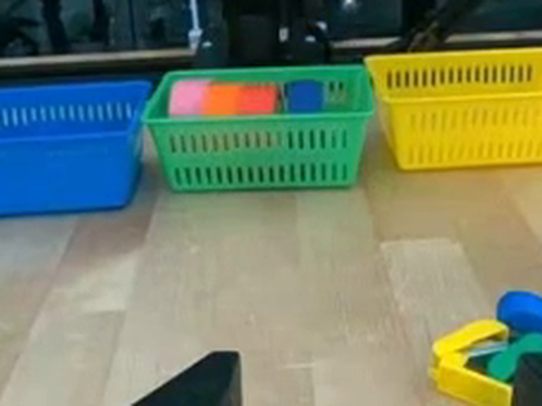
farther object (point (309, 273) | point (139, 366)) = point (309, 273)
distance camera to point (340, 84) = 0.578 metres
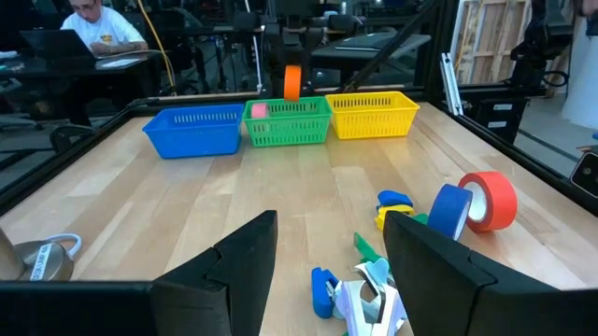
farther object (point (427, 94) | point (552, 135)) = point (552, 135)
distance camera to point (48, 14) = 2.337 metres
